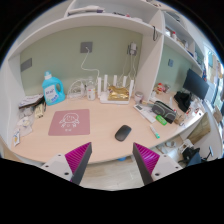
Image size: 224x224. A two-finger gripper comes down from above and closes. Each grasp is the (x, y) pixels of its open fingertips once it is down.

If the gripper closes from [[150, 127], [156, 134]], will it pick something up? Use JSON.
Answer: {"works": false, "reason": "too_narrow"}

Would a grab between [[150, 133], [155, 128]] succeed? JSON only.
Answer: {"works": true}

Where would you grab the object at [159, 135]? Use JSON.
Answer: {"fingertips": [[151, 135], [158, 132]]}

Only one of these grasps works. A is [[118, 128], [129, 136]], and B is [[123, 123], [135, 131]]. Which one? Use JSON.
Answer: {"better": "A", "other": "slips"}

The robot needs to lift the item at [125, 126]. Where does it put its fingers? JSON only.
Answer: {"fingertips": [[116, 129], [129, 137]]}

